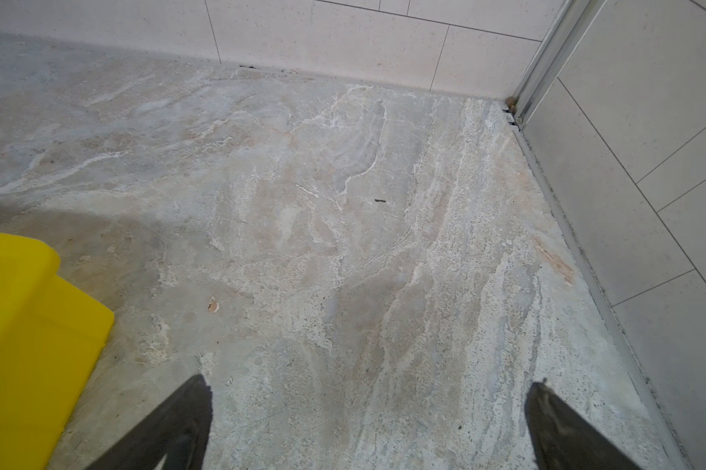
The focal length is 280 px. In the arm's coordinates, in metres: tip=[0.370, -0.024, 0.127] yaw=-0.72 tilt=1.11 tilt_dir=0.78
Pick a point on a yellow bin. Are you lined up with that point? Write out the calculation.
Yellow bin: at (53, 324)
Going straight down, the gripper lands at: (353, 423)
Error right in the picture ≈ -0.173 m
Error up in the picture ≈ 0.040 m
Picture right, in the arm's axes = (cos(yaw), sin(yaw)) = (cos(-0.72), sin(-0.72)) = (0.752, -0.659)
Picture up, in the arm's axes = (-sin(yaw), cos(yaw)) = (0.659, 0.752)
Move = error right × picture right + error up × picture up = -0.173 × (0.752, -0.659) + 0.040 × (0.659, 0.752) = (-0.104, 0.144) m
Goal = tip + move = (0.370, -0.024) + (-0.104, 0.144) = (0.266, 0.120) m
Distance to move = √((-0.104)² + 0.144²) = 0.178 m
Lined up (within 0.02 m)? 0.178 ≥ 0.02, so no
